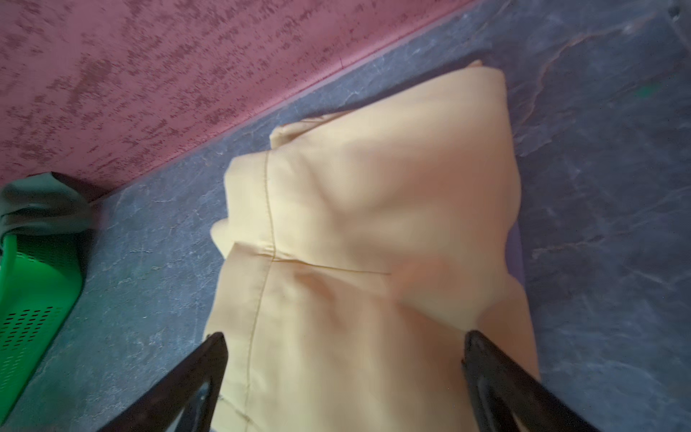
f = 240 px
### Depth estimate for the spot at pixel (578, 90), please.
0.157 m.

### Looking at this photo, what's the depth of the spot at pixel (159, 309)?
0.306 m.

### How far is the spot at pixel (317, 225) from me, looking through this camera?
0.145 m.

